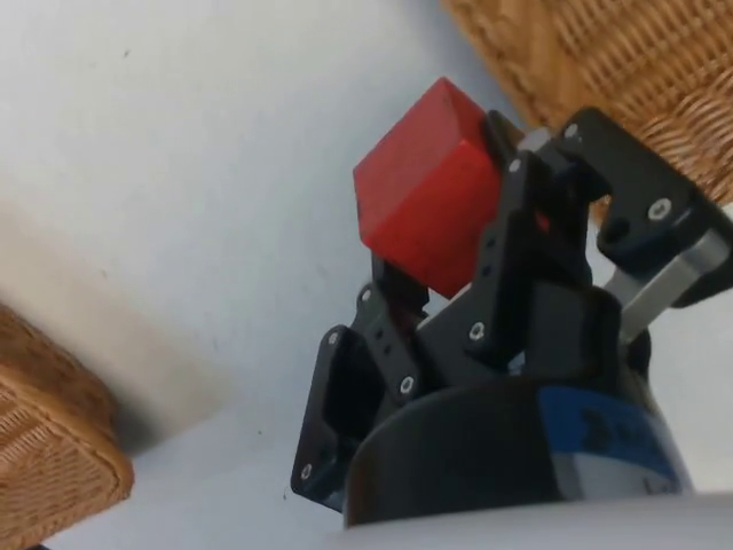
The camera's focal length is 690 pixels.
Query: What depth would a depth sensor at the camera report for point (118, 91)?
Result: 36.6 centimeters
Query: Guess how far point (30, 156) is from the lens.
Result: 39.1 centimeters
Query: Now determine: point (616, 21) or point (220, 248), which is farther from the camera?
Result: point (220, 248)
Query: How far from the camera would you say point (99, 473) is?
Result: 49.2 centimeters
